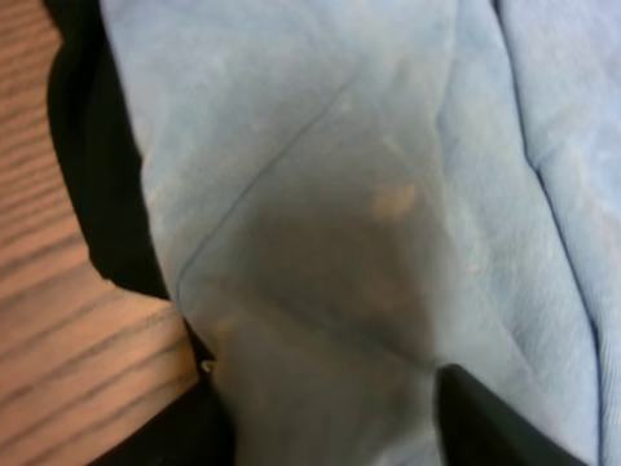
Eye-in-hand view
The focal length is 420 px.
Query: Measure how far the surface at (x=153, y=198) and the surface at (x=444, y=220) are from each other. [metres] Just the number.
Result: 0.070
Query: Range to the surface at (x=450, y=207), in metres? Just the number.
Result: 0.107
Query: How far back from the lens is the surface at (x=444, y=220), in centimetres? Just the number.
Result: 10.5
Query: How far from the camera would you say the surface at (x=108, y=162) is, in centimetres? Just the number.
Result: 10.6
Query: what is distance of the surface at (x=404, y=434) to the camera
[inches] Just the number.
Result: 3.9
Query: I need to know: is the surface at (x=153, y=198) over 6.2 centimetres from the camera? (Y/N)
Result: Y
